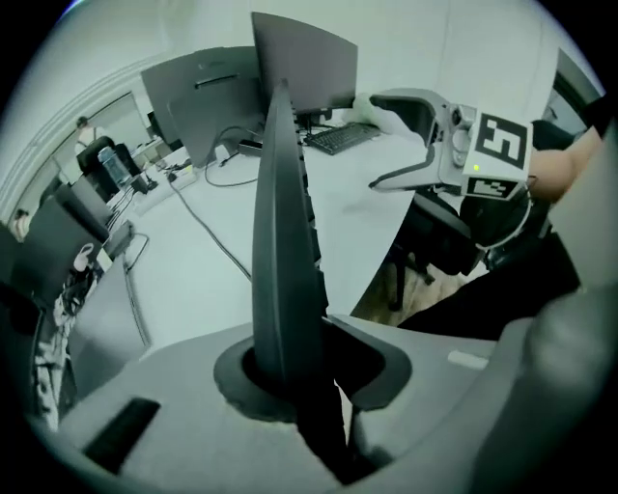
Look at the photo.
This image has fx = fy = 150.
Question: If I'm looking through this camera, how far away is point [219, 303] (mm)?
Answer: It's roughly 185 millimetres from the lens.

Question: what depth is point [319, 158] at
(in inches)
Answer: 16.9 inches from the camera.

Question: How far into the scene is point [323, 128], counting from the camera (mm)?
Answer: Somewhere near 611 millimetres.

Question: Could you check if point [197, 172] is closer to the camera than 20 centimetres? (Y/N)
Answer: N.

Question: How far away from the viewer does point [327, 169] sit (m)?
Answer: Estimated at 0.390 metres.

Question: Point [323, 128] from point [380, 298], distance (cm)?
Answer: Best guess: 116.3 centimetres.

